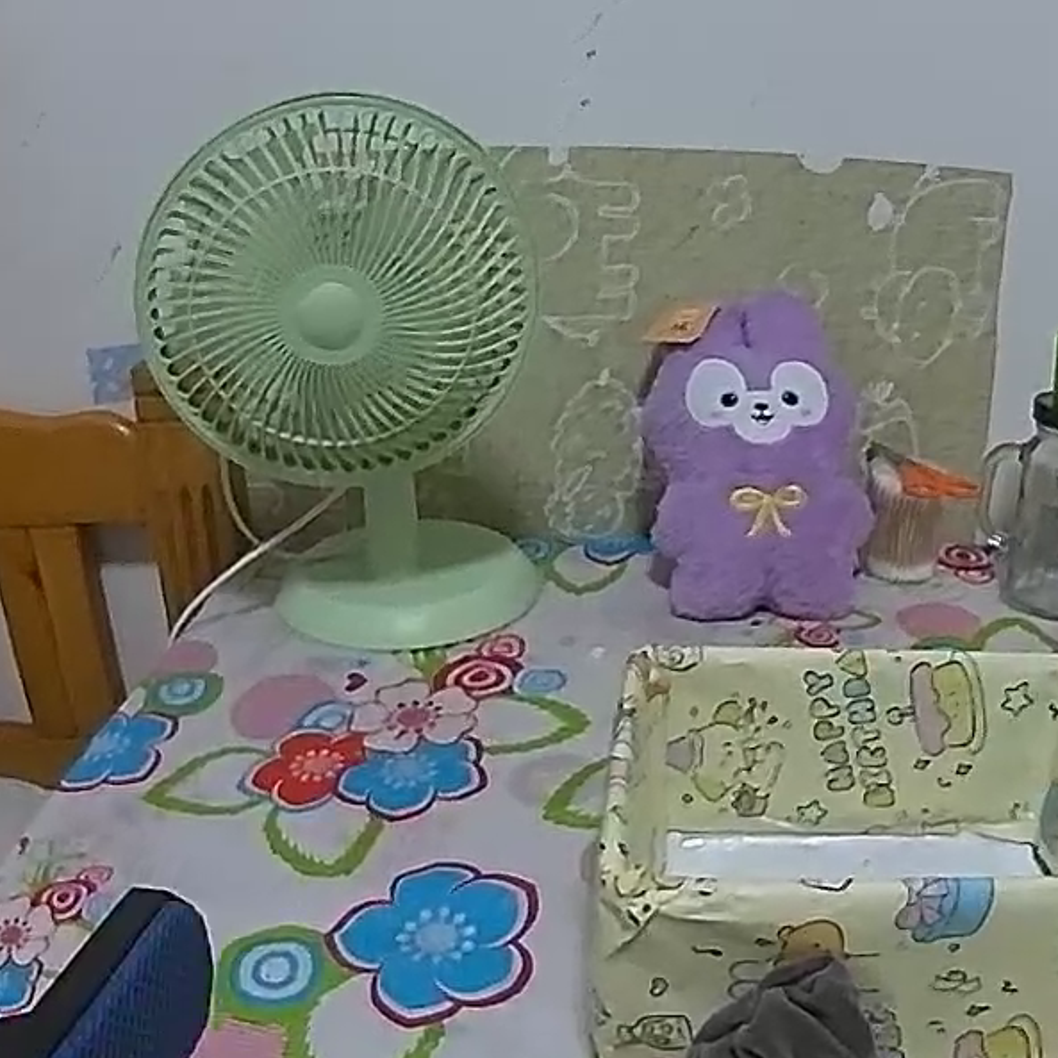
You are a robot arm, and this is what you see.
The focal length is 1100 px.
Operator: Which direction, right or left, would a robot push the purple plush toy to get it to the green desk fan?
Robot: left
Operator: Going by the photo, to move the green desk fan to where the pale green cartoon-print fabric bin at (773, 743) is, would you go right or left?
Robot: right
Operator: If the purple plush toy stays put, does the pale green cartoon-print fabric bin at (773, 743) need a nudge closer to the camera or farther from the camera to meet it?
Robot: farther
